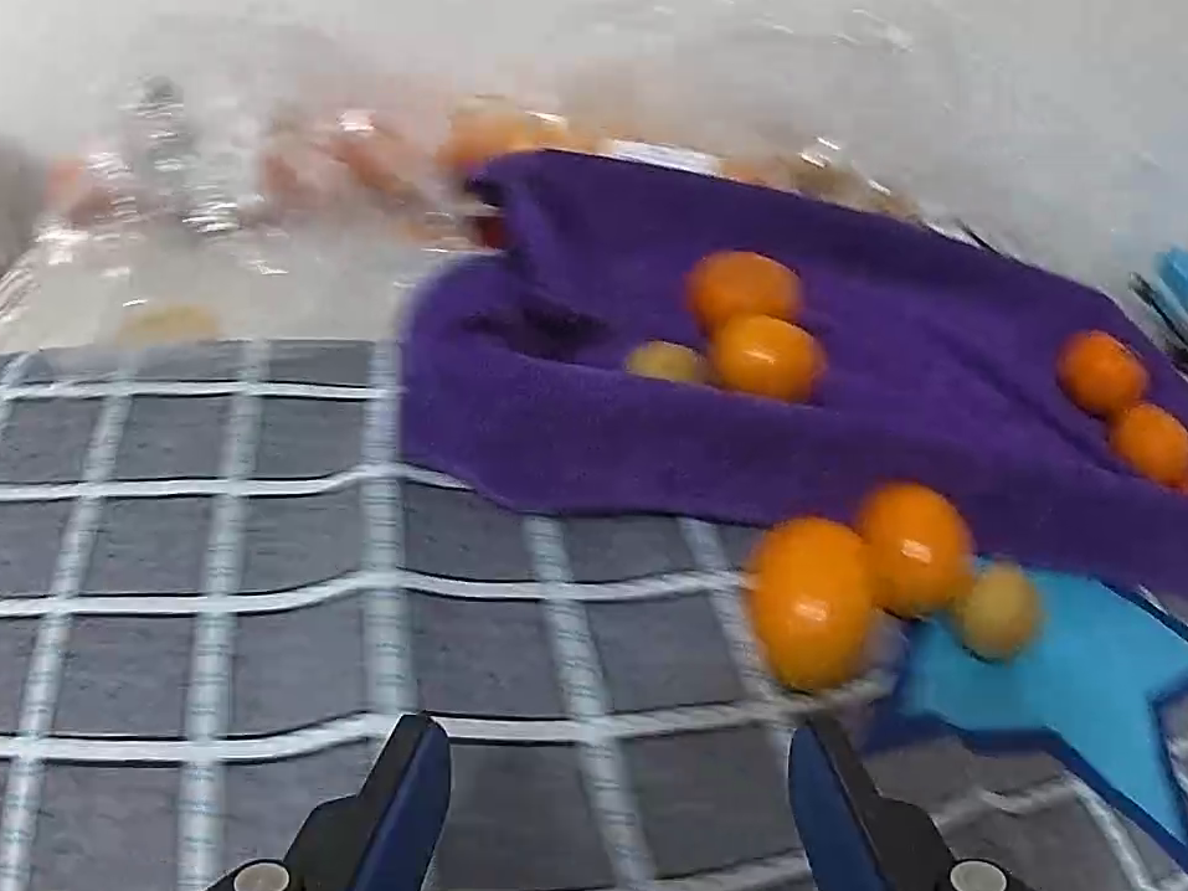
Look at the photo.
Pushing the large orange at column 810, row 603 to the purple towel at column 941, row 339 moves it, in depth from the camera, farther
Along the image's vertical axis, the large orange at column 810, row 603 is displaced from the purple towel at column 941, row 339 in this direction: down.
